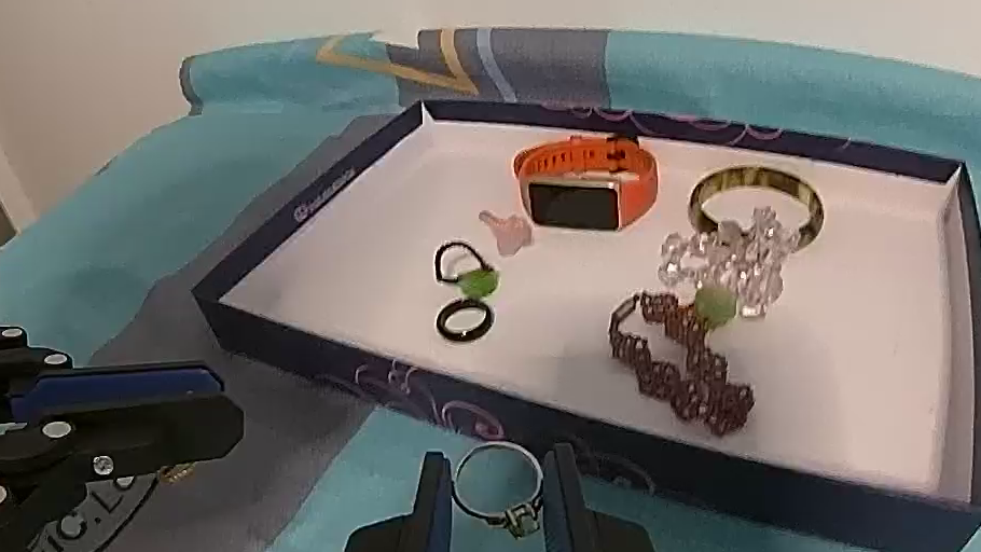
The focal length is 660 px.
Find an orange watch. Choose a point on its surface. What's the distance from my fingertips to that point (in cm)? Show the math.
Where the fingertips would meet: pixel (497, 491), depth: about 12.9 cm
Orange watch: pixel (575, 183), depth: about 28.2 cm
Ahead = object depth - fingertip depth = 28.2 - 12.9 = 15.3 cm
Right of the fingertips: about 3.5 cm
Down from the fingertips: about -9.1 cm
Straight-line distance = sqrt(ahead^2 + right^2 + down^2) = sqrt(15.3^2 + 3.5^2 + (-9.1)^2) = 18.1 cm
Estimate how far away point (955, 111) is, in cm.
28.2
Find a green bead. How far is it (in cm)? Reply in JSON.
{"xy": [718, 309], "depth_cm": 23.1}
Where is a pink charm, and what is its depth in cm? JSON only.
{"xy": [515, 232], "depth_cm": 29.0}
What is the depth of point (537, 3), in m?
0.40
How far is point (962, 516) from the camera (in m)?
0.13
